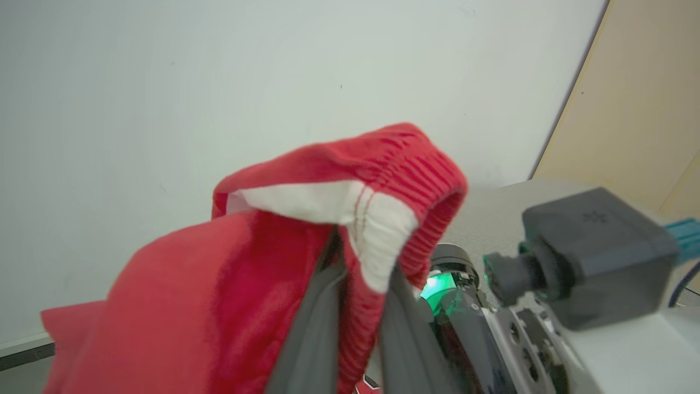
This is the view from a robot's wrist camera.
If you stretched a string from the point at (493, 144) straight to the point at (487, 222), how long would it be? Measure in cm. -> approximately 71.8 cm
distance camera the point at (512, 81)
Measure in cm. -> approximately 108.1 cm
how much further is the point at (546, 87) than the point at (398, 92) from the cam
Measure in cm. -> approximately 48.8 cm
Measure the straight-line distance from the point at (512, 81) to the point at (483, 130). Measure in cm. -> approximately 22.2 cm
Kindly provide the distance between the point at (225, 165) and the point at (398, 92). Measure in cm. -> approximately 52.7 cm
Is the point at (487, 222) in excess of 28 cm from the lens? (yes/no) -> yes
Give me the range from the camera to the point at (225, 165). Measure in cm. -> approximately 59.6 cm
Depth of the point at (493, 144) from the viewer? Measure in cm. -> approximately 122.9 cm
